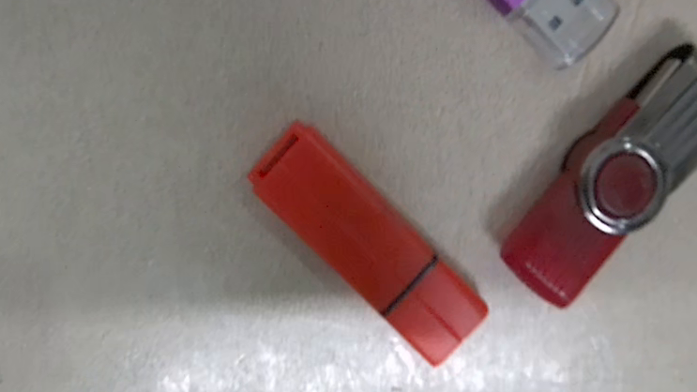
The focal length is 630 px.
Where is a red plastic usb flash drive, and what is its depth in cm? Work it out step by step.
Location: (310, 185)
Edges: (271, 148), (464, 336)
Span in the image = sqrt((464 - 271)^2 + (336 - 148)^2) = 269 px
Real span: about 5.3 cm
Distance = focal length * real span / span in the image = 630 * 5.3 / 269 = 12.4 cm
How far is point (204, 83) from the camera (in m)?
0.123
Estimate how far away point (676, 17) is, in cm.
12.7
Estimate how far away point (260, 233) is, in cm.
12.8
